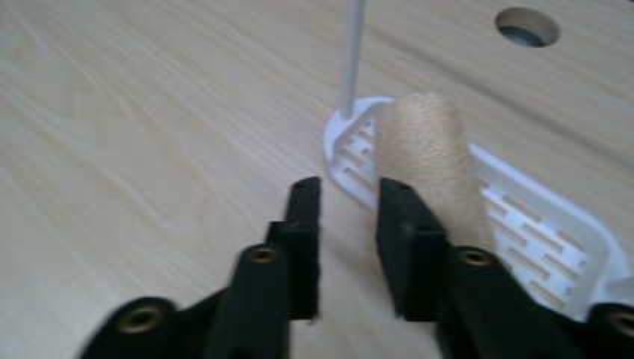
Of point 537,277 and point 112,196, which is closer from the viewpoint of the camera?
point 537,277

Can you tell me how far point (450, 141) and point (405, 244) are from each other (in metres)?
0.088

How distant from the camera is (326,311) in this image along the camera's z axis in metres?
0.159

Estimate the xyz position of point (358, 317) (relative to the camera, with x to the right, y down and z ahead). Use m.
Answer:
(0.020, 0.067, 0.157)

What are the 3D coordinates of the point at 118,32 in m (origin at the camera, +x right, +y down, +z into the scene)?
(-0.159, -0.119, 0.260)

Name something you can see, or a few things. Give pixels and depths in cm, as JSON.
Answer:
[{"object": "thin white post", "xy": [353, 57], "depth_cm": 15.9}]

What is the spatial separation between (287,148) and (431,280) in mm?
142

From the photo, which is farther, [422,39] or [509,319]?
[422,39]

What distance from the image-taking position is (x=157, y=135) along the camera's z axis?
0.689 feet

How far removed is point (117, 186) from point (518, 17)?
0.326m

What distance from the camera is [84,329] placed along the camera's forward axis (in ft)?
0.513

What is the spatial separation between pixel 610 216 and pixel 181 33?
1.032 ft

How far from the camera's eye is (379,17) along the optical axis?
26.4 cm

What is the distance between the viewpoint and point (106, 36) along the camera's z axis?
0.258 m

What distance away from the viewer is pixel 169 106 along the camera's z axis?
221mm

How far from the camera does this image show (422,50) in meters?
0.246

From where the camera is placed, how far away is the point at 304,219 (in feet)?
0.264

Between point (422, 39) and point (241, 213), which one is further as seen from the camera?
point (422, 39)
